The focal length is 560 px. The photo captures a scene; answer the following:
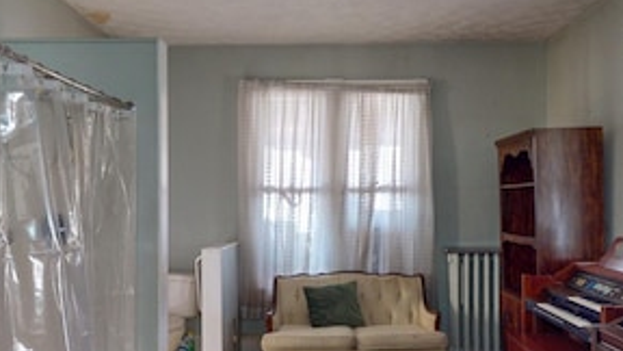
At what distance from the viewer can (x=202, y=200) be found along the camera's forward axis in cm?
442

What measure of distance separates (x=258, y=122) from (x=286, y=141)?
262 millimetres

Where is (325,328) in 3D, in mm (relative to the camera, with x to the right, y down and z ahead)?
(98, 1046, 3741)

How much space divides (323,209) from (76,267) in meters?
2.41

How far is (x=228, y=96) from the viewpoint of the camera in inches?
174

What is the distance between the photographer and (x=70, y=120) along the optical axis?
6.76 ft

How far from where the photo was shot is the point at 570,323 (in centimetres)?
249

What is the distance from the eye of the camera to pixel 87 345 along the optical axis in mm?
2013

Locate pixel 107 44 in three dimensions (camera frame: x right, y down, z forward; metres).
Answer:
(-0.97, -0.61, 2.70)

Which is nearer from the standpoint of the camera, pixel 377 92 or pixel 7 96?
pixel 7 96

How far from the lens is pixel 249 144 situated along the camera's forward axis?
426 centimetres

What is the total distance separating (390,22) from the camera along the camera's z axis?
3.82m

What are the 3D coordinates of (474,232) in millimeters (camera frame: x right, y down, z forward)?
(1280, 455, 4295)

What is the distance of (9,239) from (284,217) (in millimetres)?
2632

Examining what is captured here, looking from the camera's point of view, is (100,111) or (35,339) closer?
(35,339)

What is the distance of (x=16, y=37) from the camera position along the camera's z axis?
287cm

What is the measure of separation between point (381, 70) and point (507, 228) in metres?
1.53

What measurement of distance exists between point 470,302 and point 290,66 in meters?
2.27

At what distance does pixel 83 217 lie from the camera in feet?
6.86

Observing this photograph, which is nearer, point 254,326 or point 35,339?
point 35,339

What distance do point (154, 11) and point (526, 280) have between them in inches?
110

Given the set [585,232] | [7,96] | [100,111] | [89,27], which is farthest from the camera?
[89,27]

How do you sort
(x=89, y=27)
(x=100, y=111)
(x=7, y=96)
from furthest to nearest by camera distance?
(x=89, y=27), (x=100, y=111), (x=7, y=96)
